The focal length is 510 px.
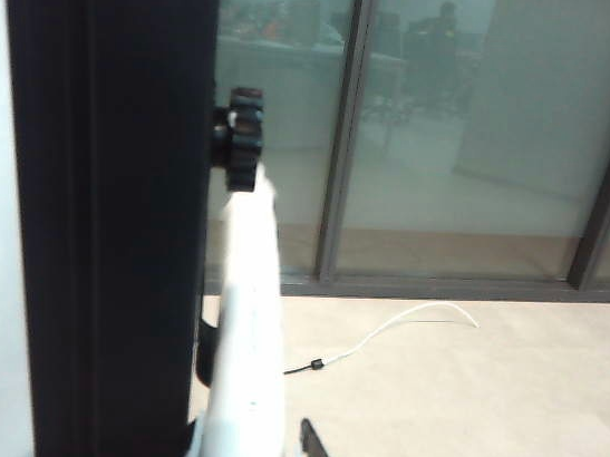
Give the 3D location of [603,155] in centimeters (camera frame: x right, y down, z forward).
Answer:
(97.5, -23.8, 167.3)

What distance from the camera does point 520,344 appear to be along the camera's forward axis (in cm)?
176.7

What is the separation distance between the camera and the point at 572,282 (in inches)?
74.28

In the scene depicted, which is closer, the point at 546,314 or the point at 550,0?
the point at 550,0

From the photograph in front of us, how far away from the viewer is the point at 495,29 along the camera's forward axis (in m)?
1.44

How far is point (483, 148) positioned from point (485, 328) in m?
0.66

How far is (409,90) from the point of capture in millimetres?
1476

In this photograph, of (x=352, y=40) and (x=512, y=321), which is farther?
(x=512, y=321)

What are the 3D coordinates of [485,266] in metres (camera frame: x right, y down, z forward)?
(0.636, 0.136, 1.797)

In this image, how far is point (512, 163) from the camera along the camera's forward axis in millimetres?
1633

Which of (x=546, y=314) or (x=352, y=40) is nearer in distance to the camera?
(x=352, y=40)

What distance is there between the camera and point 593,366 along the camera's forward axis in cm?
171.3

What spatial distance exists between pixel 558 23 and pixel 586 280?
91.8cm

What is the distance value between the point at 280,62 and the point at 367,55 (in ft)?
0.78

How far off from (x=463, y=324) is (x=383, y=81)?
929mm

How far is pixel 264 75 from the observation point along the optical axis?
1.41 meters

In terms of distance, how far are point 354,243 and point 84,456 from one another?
1.58 metres

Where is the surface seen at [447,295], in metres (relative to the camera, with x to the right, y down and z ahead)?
(0.514, 0.243, 1.835)

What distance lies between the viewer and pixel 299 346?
5.133 ft

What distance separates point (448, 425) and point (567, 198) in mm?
875

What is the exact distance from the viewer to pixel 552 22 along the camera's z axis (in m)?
1.45
